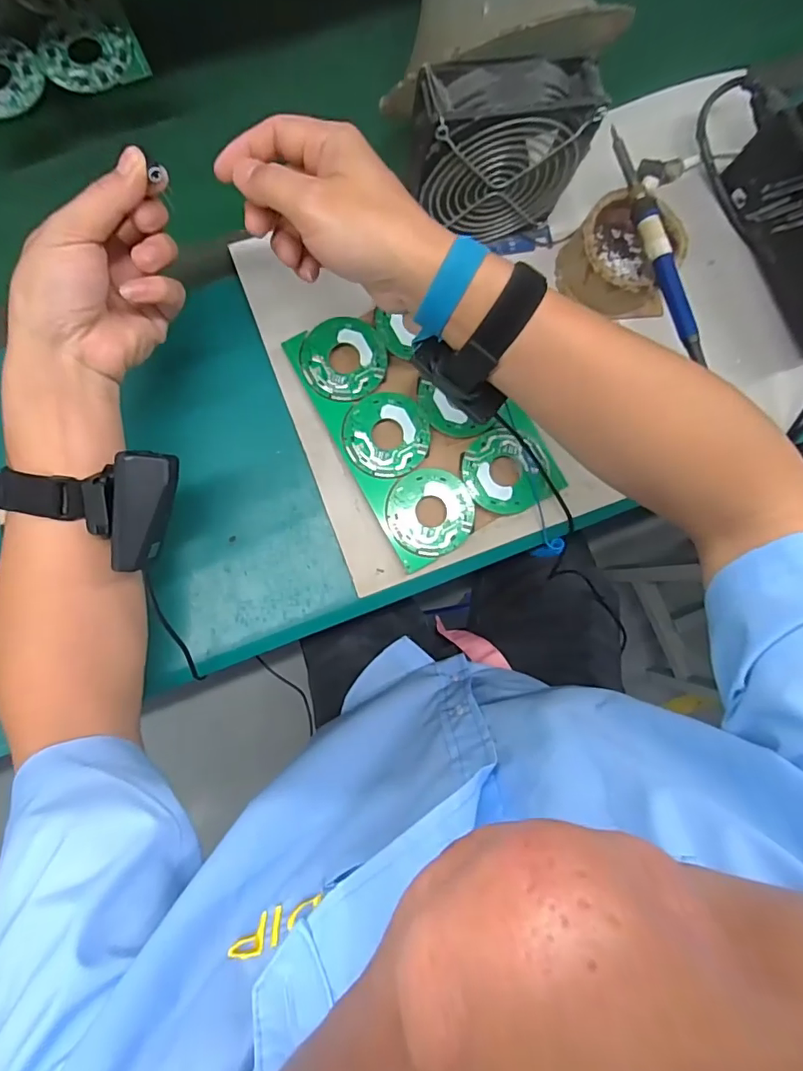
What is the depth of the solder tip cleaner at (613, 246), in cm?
41.8
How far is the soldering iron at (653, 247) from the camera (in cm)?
39.3
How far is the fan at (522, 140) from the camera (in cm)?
37.8
